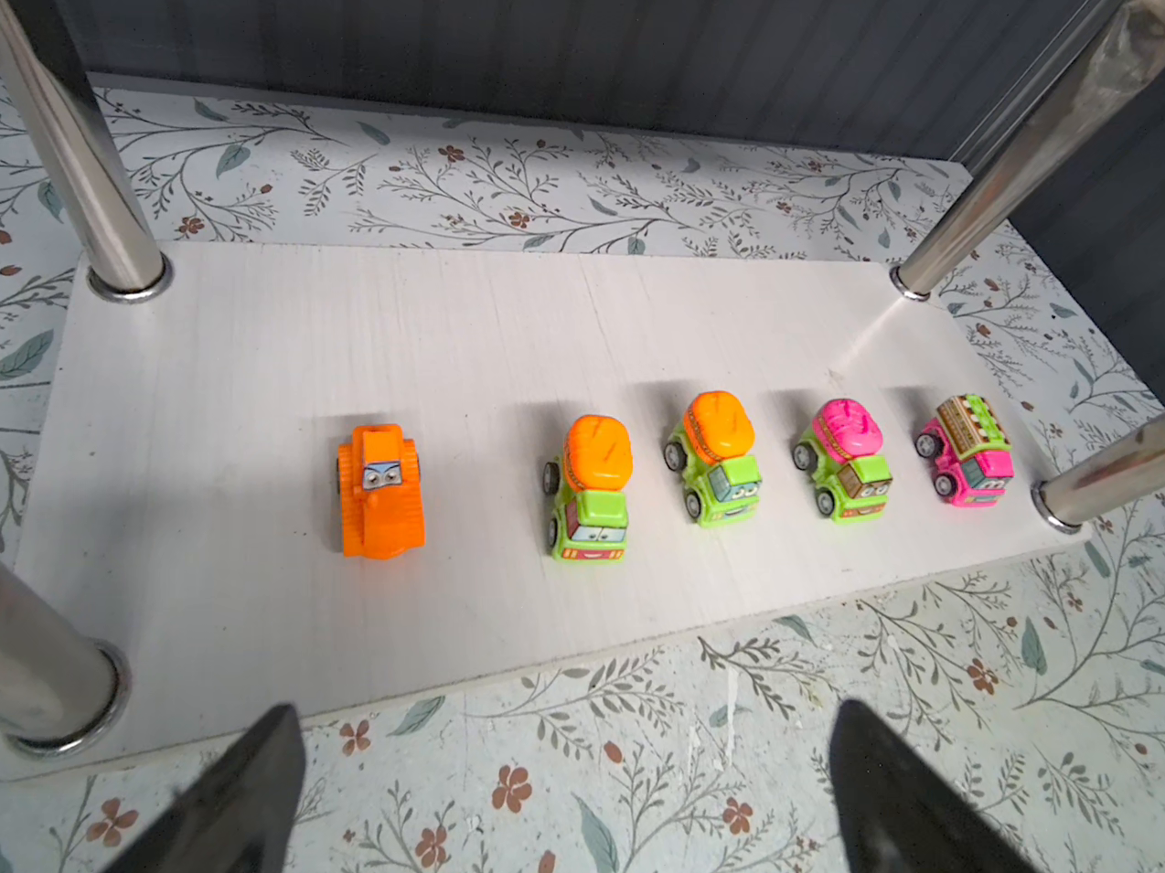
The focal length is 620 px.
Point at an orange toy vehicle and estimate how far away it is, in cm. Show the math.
Position in the image: (379, 460)
Endpoints: (340, 495), (420, 489)
Apparent size = sqrt((420 - 340)^2 + (495 - 489)^2) = 80 px
Real size ≈ 2.8 cm
Distance from the camera = focal length * real size / apparent size = 620 * 2.8 / 80 = 21.7 cm
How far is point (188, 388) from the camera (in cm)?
24.5
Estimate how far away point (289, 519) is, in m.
0.23
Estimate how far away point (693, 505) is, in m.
0.28
